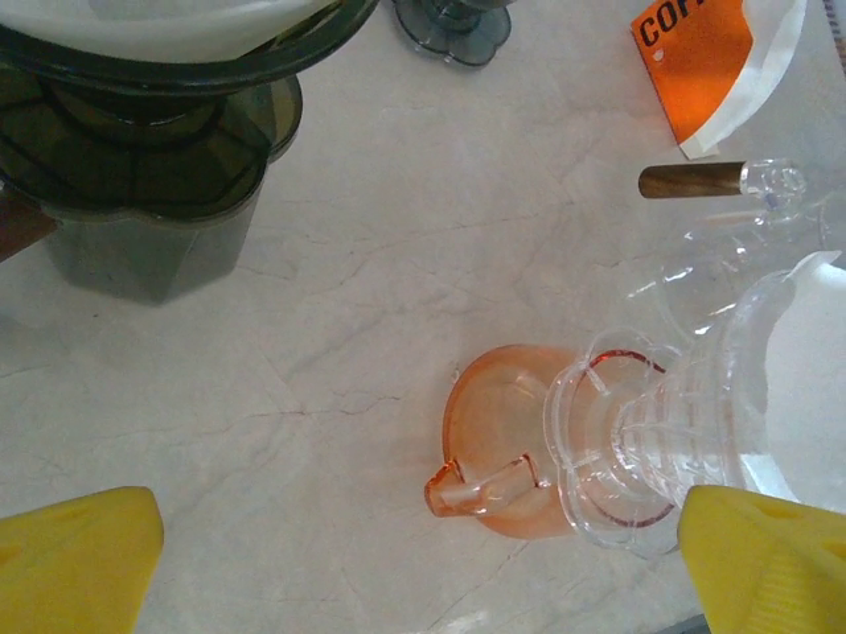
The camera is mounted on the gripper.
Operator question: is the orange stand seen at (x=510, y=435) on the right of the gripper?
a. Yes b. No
a
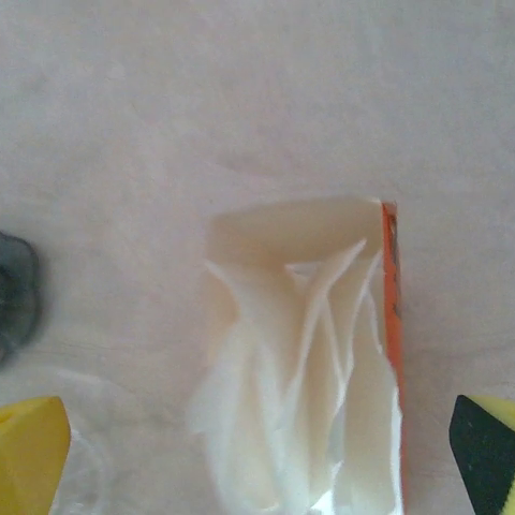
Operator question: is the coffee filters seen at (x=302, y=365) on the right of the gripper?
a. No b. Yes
b
